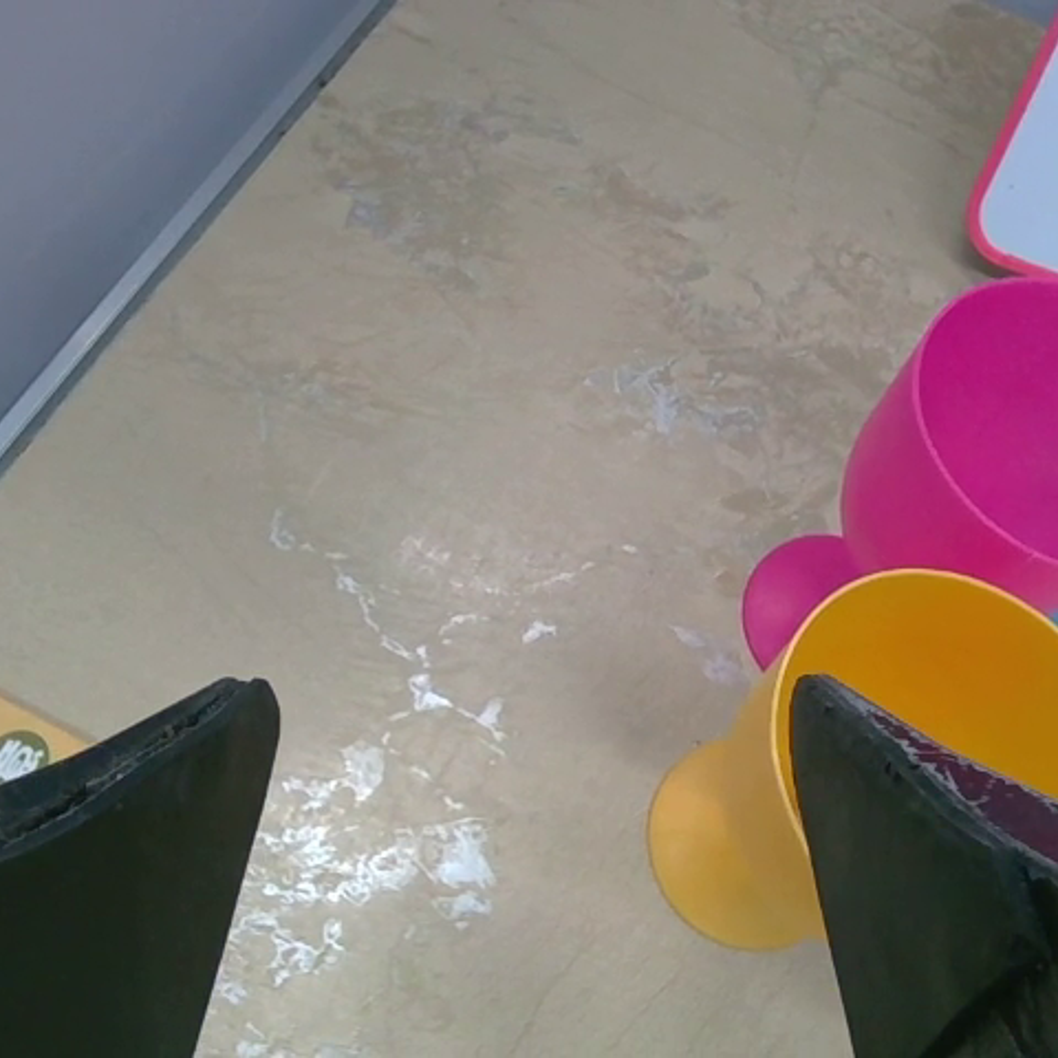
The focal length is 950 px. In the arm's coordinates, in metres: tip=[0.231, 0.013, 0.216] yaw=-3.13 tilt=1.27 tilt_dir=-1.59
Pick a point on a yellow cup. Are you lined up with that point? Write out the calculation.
Yellow cup: at (924, 638)
Spot straight below the gripper: (498, 854)
Error right in the picture ≈ 0.098 m
Error up in the picture ≈ 0.034 m
Picture right, in the arm's axes = (cos(yaw), sin(yaw)) = (cos(-3.13), sin(-3.13)) = (-1.000, -0.012)
Picture up, in the arm's axes = (-sin(yaw), cos(yaw)) = (0.012, -1.000)
Move = error right × picture right + error up × picture up = 0.098 × (-1.000, -0.012) + 0.034 × (0.012, -1.000) = (-0.098, -0.035) m
Goal = tip + move = (0.231, 0.013) + (-0.098, -0.035) = (0.133, -0.022) m
Distance to move = √((-0.098)² + (-0.035)²) = 0.104 m
Lined up (within 0.02 m)? 0.104 ≥ 0.02, so no
